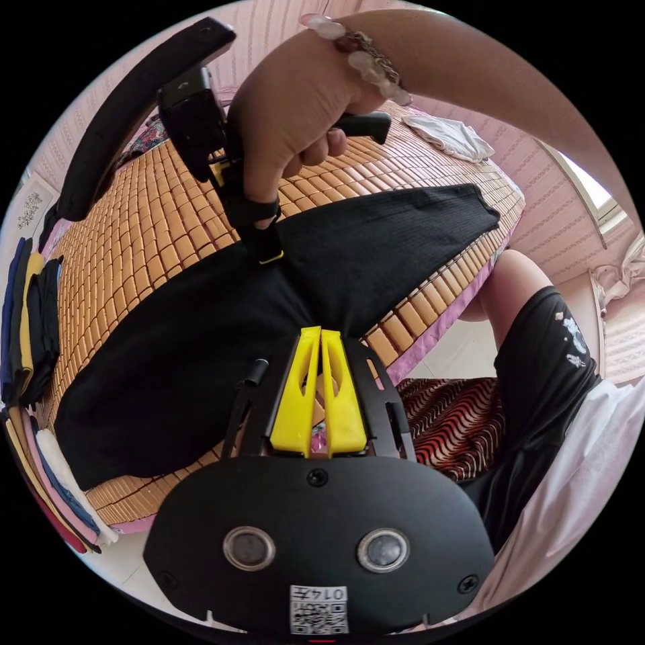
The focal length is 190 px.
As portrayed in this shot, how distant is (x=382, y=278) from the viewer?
214mm

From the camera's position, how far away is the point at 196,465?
14.5cm

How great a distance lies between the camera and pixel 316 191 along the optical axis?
0.816ft

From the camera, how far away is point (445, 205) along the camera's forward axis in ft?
0.91

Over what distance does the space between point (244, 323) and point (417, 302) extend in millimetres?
202

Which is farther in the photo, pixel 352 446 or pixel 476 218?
pixel 476 218

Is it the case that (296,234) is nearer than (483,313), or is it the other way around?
(296,234)

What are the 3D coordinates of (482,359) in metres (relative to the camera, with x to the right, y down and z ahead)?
(0.937, 0.183, 0.880)

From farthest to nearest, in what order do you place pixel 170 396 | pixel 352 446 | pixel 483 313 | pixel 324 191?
pixel 483 313 → pixel 324 191 → pixel 170 396 → pixel 352 446

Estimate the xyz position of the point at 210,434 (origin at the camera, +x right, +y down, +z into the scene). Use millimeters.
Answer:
(-117, 108, 155)

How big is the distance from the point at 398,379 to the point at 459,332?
894mm

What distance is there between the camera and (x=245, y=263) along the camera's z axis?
0.639 feet

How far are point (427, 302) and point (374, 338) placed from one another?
91mm

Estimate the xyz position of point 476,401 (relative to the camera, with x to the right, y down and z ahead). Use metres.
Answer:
(0.322, 0.154, 0.305)

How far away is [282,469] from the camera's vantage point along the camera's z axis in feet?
0.15

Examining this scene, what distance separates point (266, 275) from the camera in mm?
193

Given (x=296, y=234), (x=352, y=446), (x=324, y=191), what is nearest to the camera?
(x=352, y=446)

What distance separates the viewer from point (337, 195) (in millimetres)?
251

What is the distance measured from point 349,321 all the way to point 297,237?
11.9cm

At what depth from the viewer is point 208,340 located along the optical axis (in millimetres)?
170

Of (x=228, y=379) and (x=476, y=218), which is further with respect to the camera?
(x=476, y=218)

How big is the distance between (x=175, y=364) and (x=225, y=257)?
133 mm

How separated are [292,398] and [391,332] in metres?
0.16
